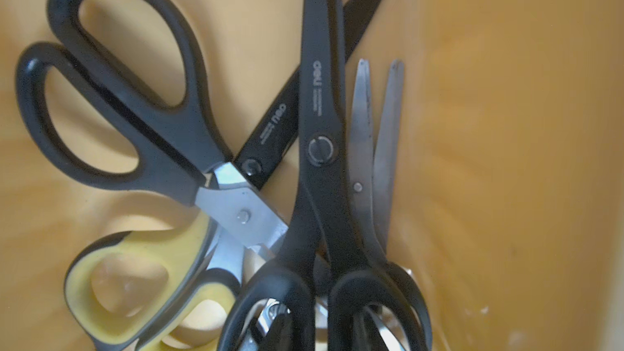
Prompt: How much do the fingers need to go left or right to get in line with the scissors at pixel <173, 136>? Round it.
Response: left by 2 in

Prompt: wrist cam says up or down from the gripper's centerline for the scissors at pixel <173, 136>?
Response: up

